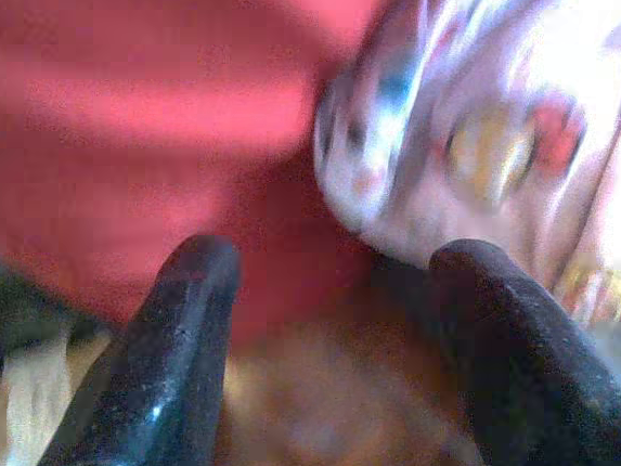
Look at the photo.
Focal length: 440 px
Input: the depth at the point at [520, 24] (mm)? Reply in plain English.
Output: Relative to the camera, the point at [520, 24] sits at a depth of 297 mm.
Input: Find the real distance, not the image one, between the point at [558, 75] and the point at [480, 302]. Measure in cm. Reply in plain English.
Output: The direct distance between the point at [558, 75] and the point at [480, 302] works out to 27.4 cm.
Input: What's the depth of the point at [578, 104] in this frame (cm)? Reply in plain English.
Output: In camera coordinates, the point at [578, 104] has a depth of 28.4 cm.
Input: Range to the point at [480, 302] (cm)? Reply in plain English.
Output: From the viewpoint of this photo, the point at [480, 302] is 7.9 cm away.
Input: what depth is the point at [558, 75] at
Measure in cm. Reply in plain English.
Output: The depth of the point at [558, 75] is 28.8 cm.
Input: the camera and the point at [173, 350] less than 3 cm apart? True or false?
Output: false
